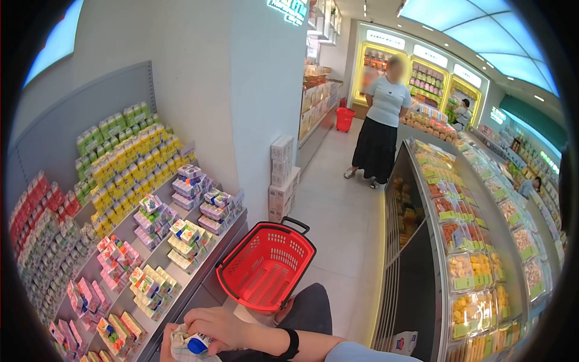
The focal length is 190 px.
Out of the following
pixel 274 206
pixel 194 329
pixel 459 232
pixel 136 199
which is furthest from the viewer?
pixel 274 206

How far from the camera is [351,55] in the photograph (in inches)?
161.35

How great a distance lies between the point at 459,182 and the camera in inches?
37.09

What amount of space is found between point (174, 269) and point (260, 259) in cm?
60.0

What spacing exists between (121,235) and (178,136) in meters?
0.615

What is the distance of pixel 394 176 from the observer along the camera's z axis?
6.123ft

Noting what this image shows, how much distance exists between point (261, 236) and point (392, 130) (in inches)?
65.68

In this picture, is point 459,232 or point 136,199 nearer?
point 459,232

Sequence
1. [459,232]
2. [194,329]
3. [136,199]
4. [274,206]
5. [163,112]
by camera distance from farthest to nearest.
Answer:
[274,206] > [163,112] > [136,199] > [459,232] > [194,329]

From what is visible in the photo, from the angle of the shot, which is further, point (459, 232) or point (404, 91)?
point (404, 91)

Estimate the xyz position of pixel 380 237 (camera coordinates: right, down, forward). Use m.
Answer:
(0.821, 0.446, 1.520)

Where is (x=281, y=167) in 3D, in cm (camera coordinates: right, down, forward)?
(-6.3, -14.0, 123.1)

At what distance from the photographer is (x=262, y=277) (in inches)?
43.91

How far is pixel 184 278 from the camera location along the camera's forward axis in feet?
2.101

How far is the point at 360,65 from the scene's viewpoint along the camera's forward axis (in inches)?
174.31

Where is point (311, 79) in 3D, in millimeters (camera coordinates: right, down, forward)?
(223, -1192, 1776)

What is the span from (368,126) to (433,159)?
850mm

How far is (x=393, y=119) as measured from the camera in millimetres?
1631

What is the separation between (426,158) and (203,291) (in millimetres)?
1745

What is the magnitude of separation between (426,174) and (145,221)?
160.7 centimetres

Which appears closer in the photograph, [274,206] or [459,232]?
[459,232]

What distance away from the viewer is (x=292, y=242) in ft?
3.450

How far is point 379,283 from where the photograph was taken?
1.155m
